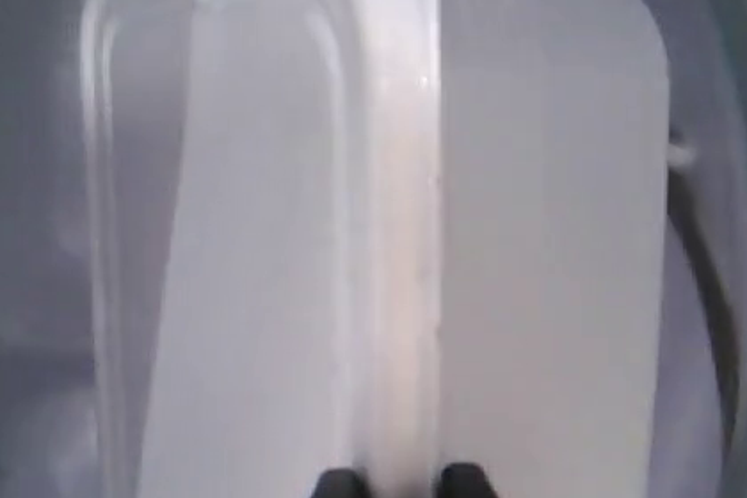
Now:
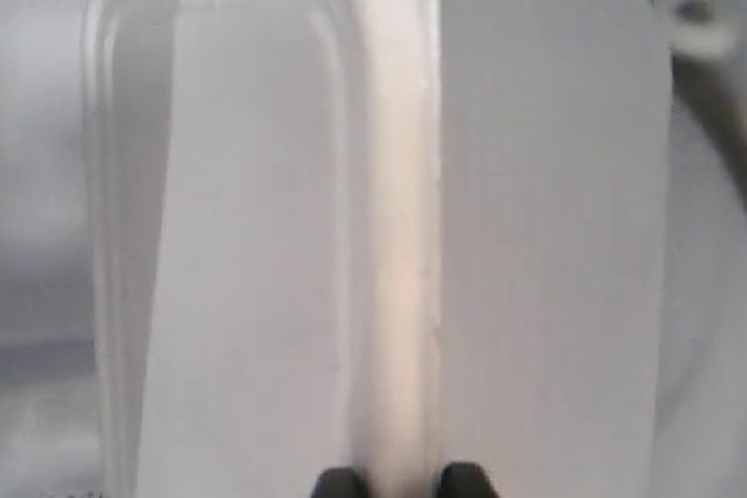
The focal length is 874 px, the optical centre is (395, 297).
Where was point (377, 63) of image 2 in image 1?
moved
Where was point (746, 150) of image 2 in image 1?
[698, 238]
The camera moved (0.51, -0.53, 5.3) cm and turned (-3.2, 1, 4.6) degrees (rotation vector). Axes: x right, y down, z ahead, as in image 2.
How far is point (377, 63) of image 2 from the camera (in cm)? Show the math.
In image 1: it moved, so can't triangulate
Estimated depth: about 10.5 cm
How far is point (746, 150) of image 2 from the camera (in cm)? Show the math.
In image 1: (698, 238)
Lens distortion: small
With the camera's turn undone = (698, 238) rotated by (3.2, -1, -4.6) degrees = (675, 166)
Shift in x = 675 - 746 = -71 px
Pixels from centre = 675 - 395 = 280 px
Depth = (focal length * move right - pixels from centre * move ahead) / shift = (874 * 0.51 - 280 * 5.3) / (-71) = (445.74 - 1484) / (-71) = -1038.26 / (-71) = 14.6 cm
